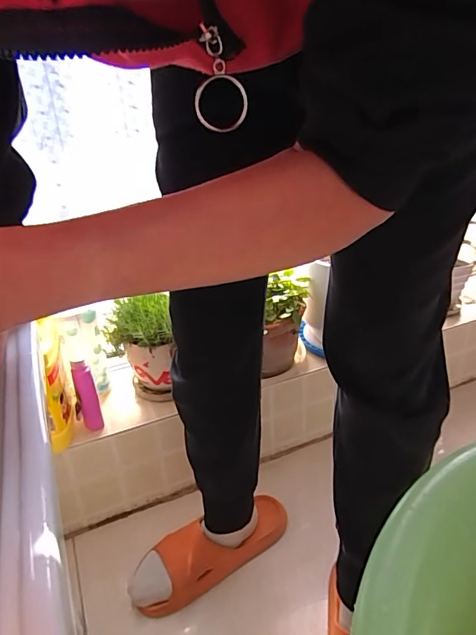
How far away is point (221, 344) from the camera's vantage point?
52.2 cm

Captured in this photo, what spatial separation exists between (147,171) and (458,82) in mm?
696

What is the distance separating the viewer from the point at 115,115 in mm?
763

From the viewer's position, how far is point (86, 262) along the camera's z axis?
0.195m

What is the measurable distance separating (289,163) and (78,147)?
0.644 meters

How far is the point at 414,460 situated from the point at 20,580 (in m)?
0.397

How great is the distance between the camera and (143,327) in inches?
28.74

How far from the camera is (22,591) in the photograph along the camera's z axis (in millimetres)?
209

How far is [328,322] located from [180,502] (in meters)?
0.541

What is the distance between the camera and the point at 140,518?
815 millimetres

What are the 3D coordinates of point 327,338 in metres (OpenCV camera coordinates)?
(0.102, 0.024, 0.500)

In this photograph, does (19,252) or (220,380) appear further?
(220,380)

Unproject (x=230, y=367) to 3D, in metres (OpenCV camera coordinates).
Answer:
(-0.009, 0.060, 0.531)

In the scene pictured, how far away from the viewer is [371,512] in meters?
0.478

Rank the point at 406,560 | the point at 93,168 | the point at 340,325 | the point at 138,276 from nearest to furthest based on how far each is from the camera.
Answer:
the point at 138,276, the point at 406,560, the point at 340,325, the point at 93,168

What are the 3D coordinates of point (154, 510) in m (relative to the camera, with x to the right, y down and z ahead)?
(-0.157, 0.363, 0.831)

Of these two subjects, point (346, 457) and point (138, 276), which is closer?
point (138, 276)

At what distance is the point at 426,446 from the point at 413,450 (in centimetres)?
2.2

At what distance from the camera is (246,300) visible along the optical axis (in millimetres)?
518

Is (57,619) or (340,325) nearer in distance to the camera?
(57,619)

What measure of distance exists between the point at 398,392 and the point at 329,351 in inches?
3.30

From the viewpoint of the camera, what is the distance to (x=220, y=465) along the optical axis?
2.064 feet

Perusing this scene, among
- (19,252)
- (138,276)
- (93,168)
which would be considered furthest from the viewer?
(93,168)
